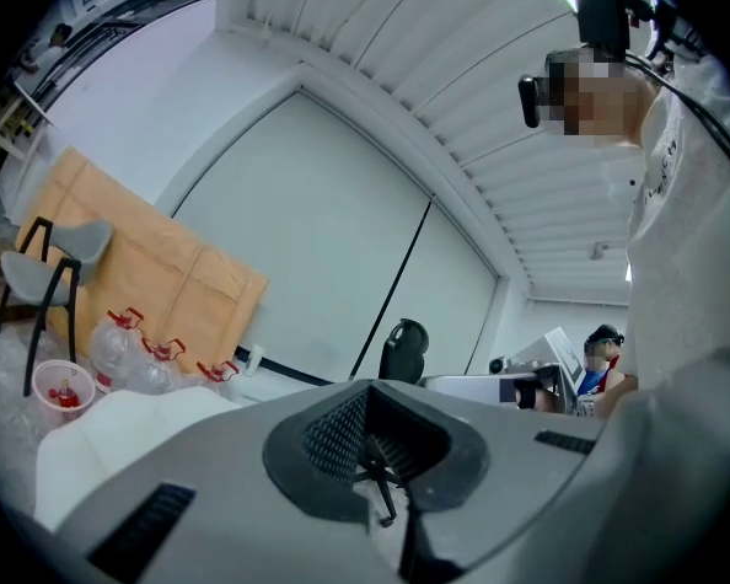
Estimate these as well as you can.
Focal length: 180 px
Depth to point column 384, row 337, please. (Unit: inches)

60.7 inches

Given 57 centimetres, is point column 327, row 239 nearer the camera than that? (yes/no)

no

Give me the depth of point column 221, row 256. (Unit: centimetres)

81.1 centimetres

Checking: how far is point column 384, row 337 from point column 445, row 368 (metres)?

0.995 metres

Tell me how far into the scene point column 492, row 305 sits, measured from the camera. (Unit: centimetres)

236.3 centimetres

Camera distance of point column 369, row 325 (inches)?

58.3 inches

